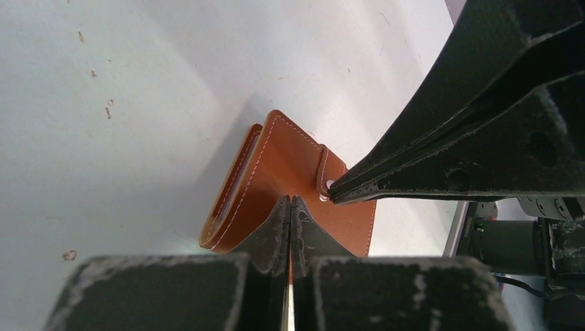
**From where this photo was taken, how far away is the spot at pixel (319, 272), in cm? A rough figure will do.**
about 3 cm

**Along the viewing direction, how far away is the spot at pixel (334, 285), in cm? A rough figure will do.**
about 3 cm

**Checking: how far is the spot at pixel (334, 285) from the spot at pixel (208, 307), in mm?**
about 13 mm

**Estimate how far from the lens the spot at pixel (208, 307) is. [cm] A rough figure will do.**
about 3 cm

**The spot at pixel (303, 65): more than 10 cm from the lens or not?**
yes

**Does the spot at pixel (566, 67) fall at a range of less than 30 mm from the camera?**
no

